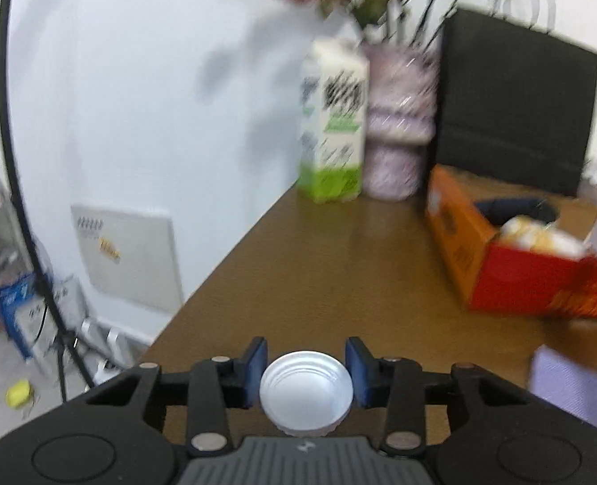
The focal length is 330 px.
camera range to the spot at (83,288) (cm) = 107.1
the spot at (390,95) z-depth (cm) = 42.9
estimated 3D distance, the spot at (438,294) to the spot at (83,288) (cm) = 123.8
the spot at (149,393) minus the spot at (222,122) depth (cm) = -57.9
